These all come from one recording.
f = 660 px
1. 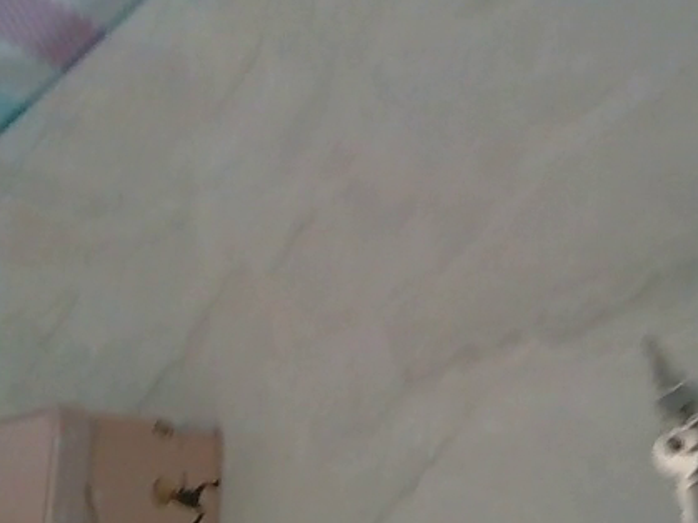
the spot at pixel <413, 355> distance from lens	10.4 in
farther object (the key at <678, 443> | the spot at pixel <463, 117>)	the spot at pixel <463, 117>
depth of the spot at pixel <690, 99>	8.3 in
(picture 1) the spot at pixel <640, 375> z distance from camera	7.8 in
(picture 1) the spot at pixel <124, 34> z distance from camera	22.5 in
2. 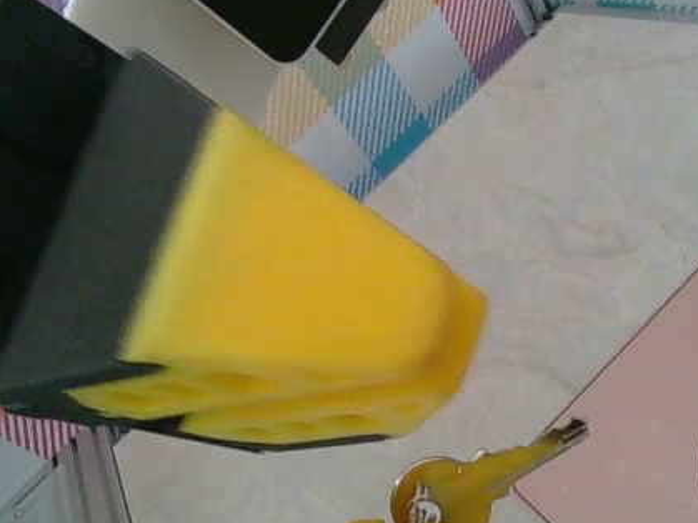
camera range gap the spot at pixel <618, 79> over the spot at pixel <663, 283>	7.0 in
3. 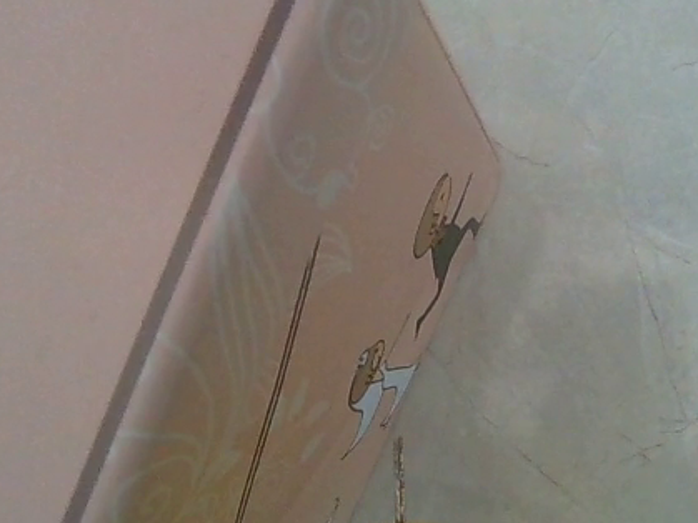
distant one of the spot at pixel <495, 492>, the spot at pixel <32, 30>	the spot at pixel <495, 492>
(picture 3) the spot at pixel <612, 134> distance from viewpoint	4.7 in
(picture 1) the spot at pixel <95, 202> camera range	20.7 in
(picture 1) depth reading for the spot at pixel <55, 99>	25.7 in
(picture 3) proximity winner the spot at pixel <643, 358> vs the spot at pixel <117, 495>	the spot at pixel <117, 495>
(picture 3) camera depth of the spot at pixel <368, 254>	3.0 in
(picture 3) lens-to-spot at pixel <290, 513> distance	3.4 in
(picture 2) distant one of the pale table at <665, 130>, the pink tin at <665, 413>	the pale table
